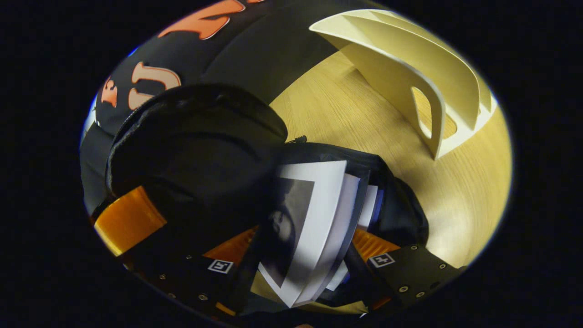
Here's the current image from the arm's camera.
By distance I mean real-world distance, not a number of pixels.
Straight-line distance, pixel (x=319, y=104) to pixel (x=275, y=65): 284 mm.
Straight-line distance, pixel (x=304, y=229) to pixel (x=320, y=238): 16 mm.
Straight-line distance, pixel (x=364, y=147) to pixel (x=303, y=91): 309 mm.
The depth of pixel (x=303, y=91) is 384 mm.
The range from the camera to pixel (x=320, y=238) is 78 mm.
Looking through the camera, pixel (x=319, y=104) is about 301 mm away.
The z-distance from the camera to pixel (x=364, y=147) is 189 mm.
